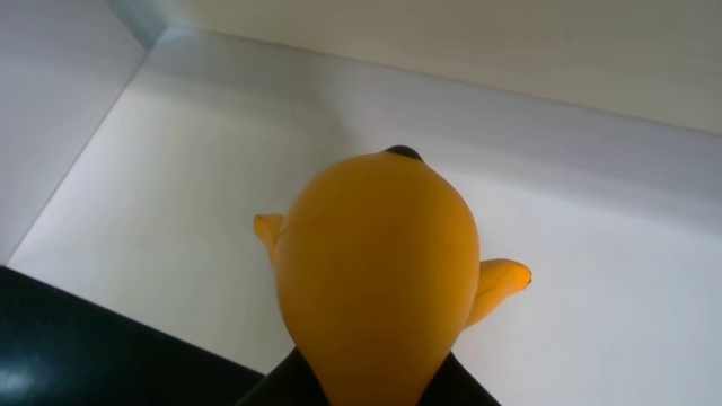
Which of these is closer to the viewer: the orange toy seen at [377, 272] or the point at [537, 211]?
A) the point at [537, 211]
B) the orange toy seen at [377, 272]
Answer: B
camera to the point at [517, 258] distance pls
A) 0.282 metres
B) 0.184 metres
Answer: B
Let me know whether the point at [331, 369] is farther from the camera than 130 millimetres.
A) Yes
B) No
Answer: B
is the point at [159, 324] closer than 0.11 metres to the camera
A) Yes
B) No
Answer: B
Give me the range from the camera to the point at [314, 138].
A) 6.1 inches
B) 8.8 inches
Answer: B
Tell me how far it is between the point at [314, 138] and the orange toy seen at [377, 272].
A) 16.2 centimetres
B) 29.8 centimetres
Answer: A
